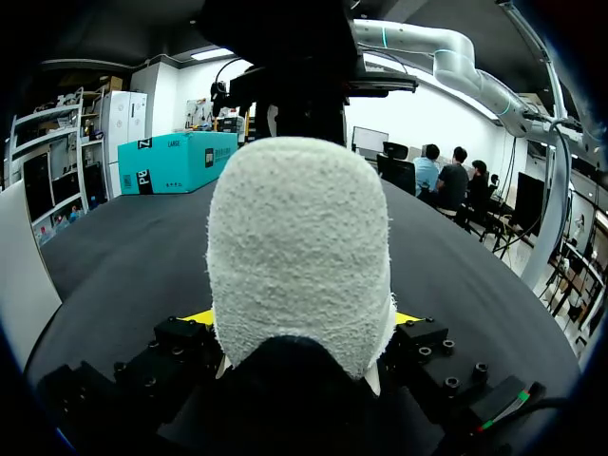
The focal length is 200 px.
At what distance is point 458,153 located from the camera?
190.4cm

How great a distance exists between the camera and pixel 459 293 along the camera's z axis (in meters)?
0.18

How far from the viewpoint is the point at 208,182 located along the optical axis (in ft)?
1.77

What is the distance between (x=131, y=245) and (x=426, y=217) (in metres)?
0.59

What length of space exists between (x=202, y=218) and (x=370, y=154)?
304.6 centimetres

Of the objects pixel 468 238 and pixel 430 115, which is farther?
pixel 430 115

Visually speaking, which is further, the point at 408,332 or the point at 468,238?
the point at 468,238

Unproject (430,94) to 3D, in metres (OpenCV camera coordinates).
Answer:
(2.396, -2.584, 2.490)

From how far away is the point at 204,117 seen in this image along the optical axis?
2.76 metres

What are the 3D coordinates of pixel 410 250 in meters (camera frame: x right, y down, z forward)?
(0.162, 0.026, 0.268)

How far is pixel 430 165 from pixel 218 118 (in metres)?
2.98

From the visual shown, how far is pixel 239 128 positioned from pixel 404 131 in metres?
2.69

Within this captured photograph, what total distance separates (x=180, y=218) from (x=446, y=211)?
2.85 metres

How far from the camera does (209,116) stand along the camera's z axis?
276.0cm

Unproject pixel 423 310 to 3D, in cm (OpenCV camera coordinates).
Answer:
(11.7, 7.5, 15.9)

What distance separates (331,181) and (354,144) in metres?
3.18

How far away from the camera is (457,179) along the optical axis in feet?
6.45

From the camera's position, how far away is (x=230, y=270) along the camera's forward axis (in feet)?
0.18

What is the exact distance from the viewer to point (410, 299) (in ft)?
0.57

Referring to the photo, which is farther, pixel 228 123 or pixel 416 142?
pixel 416 142

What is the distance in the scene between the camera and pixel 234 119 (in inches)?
94.86

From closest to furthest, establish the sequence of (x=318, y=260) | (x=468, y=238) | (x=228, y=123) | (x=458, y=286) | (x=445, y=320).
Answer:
(x=318, y=260) < (x=445, y=320) < (x=458, y=286) < (x=468, y=238) < (x=228, y=123)

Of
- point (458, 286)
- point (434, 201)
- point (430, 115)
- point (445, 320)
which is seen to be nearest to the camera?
point (445, 320)
